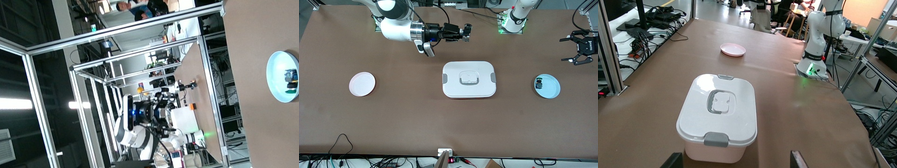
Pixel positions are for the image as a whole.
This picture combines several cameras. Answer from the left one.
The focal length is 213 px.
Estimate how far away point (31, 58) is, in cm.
127.6
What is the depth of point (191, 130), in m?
2.732
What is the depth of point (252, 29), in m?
0.920
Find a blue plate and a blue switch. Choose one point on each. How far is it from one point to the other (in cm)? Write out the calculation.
Blue plate: at (279, 76), depth ≈ 77.8 cm
Blue switch: at (290, 75), depth ≈ 69.6 cm
Offset across the image ≈ 1.6 cm
Depth offset = 77.8 - 69.6 = 8.2 cm
Straight-line distance = √(offset across the image² + depth offset²) = √(1.6² + 8.2²) = 8.4 cm
